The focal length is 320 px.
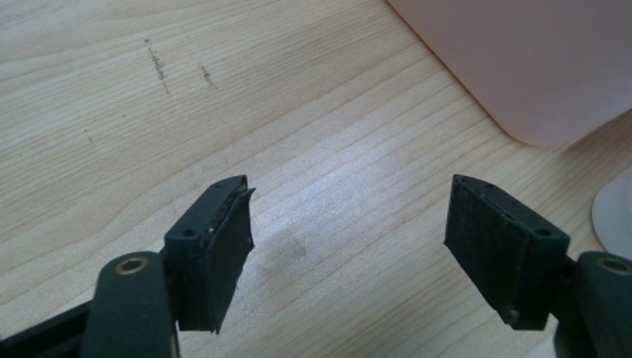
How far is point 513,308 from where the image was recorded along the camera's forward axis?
0.073m

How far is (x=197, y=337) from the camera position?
0.419ft

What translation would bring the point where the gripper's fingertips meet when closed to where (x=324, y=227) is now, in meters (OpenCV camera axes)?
(-0.006, 0.014, 0.028)

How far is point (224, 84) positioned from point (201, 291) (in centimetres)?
12.3

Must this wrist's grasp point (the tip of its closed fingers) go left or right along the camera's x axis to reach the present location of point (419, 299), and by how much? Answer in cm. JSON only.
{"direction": "right", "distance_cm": 3.3}

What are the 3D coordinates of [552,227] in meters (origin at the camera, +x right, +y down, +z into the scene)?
(0.051, 0.010, 0.070)

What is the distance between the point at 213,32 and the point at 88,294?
0.141 m

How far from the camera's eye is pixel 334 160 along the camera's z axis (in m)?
0.152

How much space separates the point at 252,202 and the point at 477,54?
0.400ft

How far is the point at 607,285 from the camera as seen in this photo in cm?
5.8

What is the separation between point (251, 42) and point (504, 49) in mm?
122

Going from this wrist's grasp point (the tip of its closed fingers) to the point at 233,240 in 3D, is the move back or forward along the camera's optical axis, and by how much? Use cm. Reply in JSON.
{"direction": "back", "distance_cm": 2.8}

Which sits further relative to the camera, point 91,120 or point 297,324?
point 91,120

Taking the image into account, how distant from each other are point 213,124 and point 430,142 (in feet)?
0.345

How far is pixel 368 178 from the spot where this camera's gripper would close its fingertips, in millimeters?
39

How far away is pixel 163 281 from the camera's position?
0.062 m

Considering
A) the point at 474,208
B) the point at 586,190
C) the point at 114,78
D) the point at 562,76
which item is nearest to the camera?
the point at 474,208

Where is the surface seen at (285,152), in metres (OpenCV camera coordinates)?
(-0.015, -0.012, 0.153)

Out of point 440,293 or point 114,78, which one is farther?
point 114,78

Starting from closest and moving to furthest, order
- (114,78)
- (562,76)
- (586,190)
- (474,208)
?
(474,208), (562,76), (586,190), (114,78)

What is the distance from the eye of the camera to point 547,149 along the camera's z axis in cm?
15.3

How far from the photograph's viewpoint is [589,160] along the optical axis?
151 mm

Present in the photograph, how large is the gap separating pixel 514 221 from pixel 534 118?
9.1 cm

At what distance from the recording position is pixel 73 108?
16.2cm

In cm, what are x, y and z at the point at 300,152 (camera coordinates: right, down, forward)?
(-0.8, -1.2, 15.3)

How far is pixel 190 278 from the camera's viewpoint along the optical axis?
0.227 feet

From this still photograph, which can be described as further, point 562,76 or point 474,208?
point 562,76
